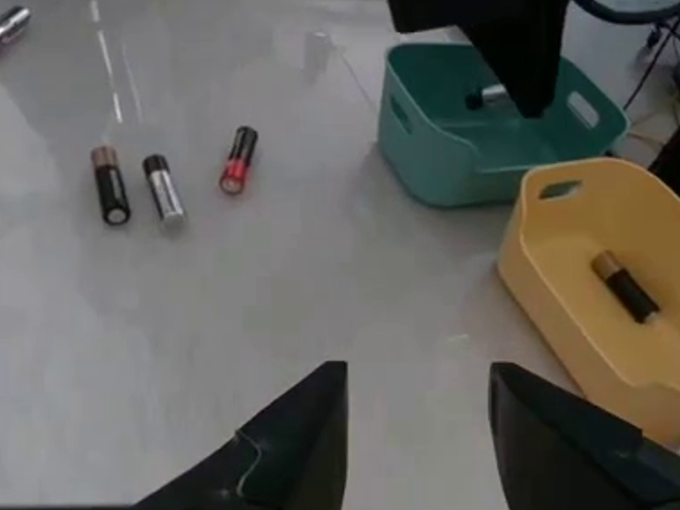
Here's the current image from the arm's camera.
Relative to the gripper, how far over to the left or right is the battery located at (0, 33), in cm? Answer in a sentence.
Measured sideways from the fingers, the position of the battery located at (0, 33) is 24.1 centimetres left.
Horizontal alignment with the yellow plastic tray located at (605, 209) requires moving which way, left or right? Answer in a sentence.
In this image, the yellow plastic tray located at (605, 209) sits on the gripper's right.
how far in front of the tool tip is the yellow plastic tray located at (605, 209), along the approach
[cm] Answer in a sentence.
The fingertips would draw even with the yellow plastic tray located at (605, 209) after a forward move of 25.8 centimetres.
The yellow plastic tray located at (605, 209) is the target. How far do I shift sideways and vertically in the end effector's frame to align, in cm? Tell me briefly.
The gripper should go 14.0 centimetres right and 2.4 centimetres down.
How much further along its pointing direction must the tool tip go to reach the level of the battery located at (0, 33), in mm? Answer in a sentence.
Along where the gripper points, the separation between its tips and the battery located at (0, 33) is 303 millimetres.
